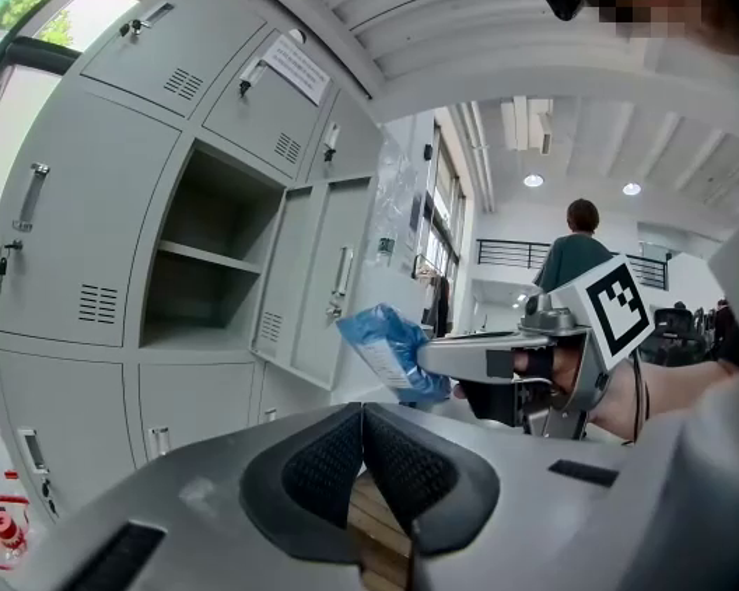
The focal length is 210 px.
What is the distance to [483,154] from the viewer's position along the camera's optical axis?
13.877ft

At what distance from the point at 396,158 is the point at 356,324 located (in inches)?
40.72

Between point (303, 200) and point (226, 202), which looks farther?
point (226, 202)

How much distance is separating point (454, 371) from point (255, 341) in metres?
0.462

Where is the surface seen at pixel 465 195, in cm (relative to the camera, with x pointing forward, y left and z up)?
(570.9, -285.8, 296.6)

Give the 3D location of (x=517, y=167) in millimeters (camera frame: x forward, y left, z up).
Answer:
(4471, -3882, 3342)

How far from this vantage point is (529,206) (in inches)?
212.59

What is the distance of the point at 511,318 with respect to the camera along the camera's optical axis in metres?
5.665

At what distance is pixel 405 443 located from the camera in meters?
0.071

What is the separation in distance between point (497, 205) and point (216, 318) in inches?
301.40

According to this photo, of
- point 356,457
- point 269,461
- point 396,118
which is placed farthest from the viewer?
point 396,118

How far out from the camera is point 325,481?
6.7 centimetres

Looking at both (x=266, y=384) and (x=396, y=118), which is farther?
(x=396, y=118)

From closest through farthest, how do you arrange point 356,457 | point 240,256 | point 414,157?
point 356,457, point 240,256, point 414,157

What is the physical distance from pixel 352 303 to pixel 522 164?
6530mm

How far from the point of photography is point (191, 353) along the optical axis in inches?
13.37

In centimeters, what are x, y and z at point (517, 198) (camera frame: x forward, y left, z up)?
(548.2, -452.6, 297.3)

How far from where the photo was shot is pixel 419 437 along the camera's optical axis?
0.227 ft

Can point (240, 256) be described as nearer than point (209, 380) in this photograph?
No

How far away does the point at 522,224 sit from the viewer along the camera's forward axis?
5.505 m

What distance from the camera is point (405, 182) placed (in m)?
1.037

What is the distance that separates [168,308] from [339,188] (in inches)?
26.99

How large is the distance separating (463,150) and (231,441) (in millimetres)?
5655
